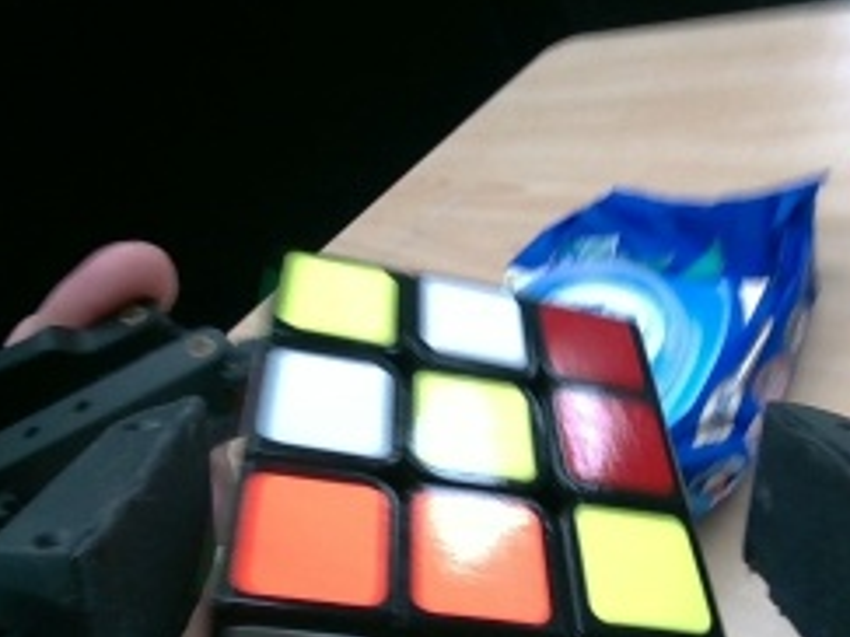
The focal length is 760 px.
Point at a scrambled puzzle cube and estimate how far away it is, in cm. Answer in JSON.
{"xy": [463, 547], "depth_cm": 8.9}
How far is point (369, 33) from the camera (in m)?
1.15
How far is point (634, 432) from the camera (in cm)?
10.6
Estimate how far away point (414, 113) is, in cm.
122.9
